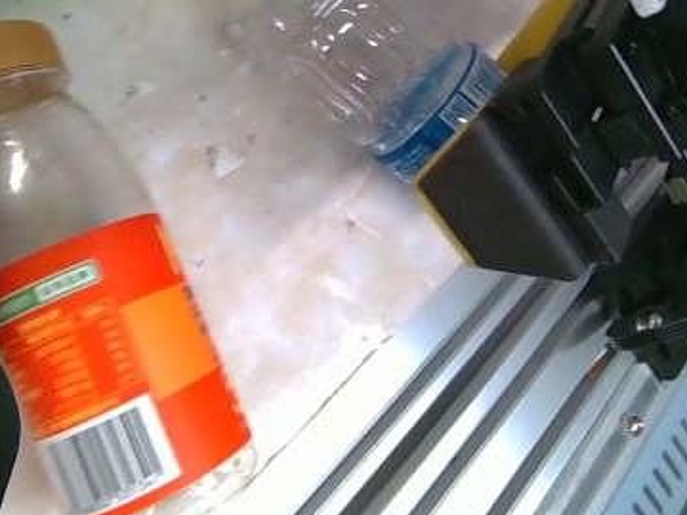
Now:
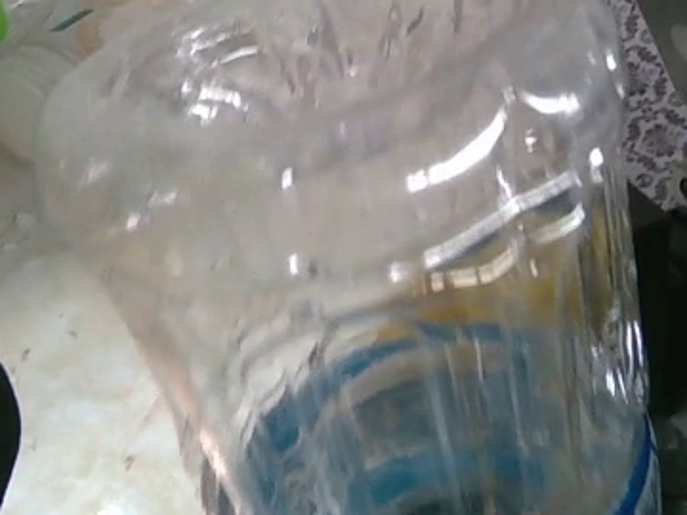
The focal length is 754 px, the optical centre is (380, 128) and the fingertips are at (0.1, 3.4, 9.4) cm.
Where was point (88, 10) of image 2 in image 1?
out of view
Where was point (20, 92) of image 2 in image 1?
out of view
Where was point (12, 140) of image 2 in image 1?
out of view
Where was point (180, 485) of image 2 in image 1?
[398, 243]
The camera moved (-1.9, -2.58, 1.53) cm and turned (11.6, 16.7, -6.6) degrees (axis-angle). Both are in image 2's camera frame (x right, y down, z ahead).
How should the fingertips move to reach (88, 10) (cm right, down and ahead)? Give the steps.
Match in image 1: out of view, so can't triangulate
Depth by eye ≈ 27.7 cm
Right of the camera = (x - centre x) * depth / focal length = (88 - 380) * 27.7 / 754 = -10.7 cm
Down from the camera = (y - centre y) * depth / focal length = (10 - 128) * 27.7 / 754 = -4.3 cm
Offset = (right, down, depth) - fingertips = (-10.7, -4.3, 27.7) - (0.1, 3.4, 9.4) = (-10.8, -7.7, 18.3) cm
If I closed now, would that point be between the fingertips? no
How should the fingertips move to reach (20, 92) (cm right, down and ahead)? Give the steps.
Match in image 1: out of view, so can't triangulate
Depth by eye ≈ 24.7 cm
Right of the camera = (x - centre x) * depth / focal length = (20 - 380) * 24.7 / 754 = -11.8 cm
Down from the camera = (y - centre y) * depth / focal length = (92 - 128) * 24.7 / 754 = -1.2 cm
Offset = (right, down, depth) - fingertips = (-11.8, -1.2, 24.7) - (0.1, 3.4, 9.4) = (-11.9, -4.6, 15.3) cm
If I closed now, would that point be between the fingertips? no
